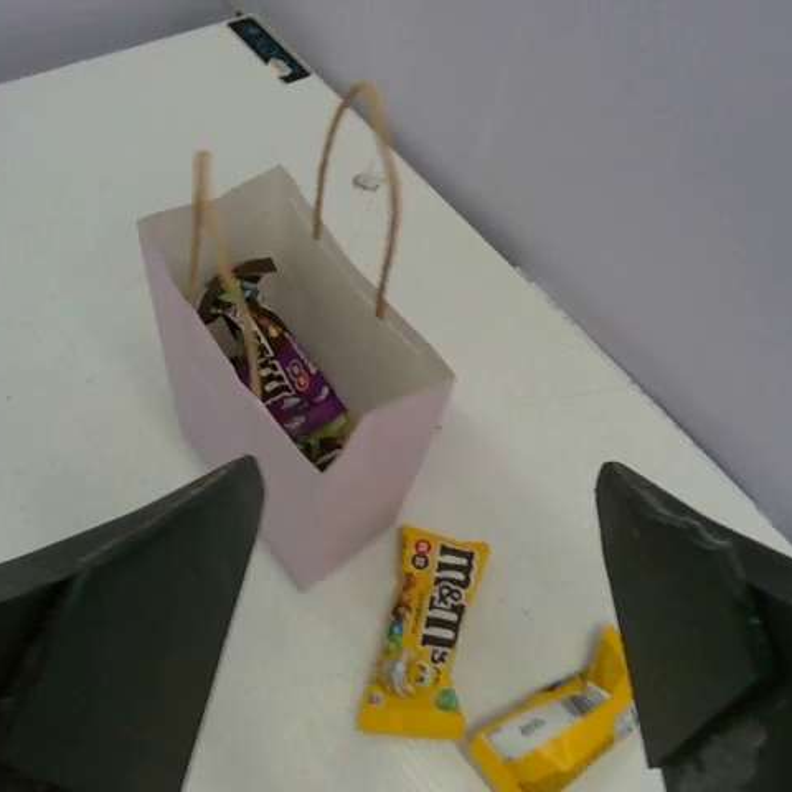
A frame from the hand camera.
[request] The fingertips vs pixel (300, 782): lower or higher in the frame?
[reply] higher
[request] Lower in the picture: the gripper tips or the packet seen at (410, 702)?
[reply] the packet seen at (410, 702)
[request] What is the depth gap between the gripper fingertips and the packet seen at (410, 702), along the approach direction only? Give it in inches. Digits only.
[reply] 1.0
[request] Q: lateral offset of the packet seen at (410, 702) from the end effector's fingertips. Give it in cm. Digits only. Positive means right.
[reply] -2.2
